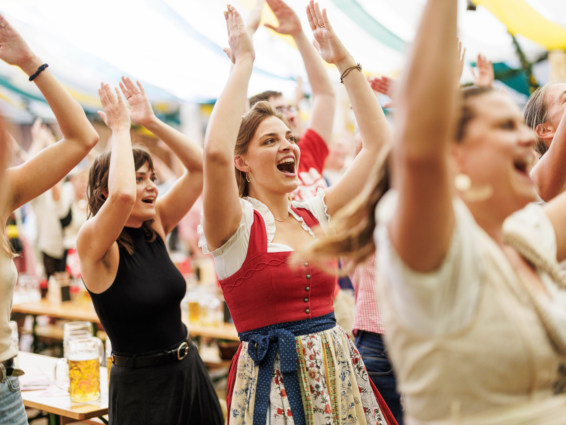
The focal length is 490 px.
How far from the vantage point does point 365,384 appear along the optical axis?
1.36 metres

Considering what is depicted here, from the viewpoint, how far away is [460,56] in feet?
5.45

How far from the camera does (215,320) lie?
10.5ft

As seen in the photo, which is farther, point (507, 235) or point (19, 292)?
point (19, 292)

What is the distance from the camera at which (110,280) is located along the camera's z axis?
5.78 ft

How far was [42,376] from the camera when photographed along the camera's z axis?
2.29 meters

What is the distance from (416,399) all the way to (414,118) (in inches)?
16.6

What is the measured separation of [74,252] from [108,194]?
2.78m

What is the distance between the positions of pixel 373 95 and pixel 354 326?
1002 millimetres

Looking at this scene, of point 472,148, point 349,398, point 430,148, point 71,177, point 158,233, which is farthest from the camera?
point 71,177

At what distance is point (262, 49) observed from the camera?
520cm

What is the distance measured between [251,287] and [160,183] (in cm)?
541

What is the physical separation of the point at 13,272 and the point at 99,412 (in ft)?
2.56

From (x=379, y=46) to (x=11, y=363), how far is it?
460 centimetres

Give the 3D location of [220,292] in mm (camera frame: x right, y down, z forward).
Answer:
(-437, 552, 3426)

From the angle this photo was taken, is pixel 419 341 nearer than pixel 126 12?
Yes

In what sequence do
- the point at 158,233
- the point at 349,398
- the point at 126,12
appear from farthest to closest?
the point at 126,12, the point at 158,233, the point at 349,398

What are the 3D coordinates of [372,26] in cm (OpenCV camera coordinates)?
(86, -179, 473)

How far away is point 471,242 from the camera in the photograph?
2.24 feet

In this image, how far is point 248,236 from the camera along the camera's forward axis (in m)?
1.32

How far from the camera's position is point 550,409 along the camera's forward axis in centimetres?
72

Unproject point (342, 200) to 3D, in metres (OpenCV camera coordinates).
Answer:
(0.18, -0.04, 1.53)

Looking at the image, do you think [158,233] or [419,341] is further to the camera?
[158,233]
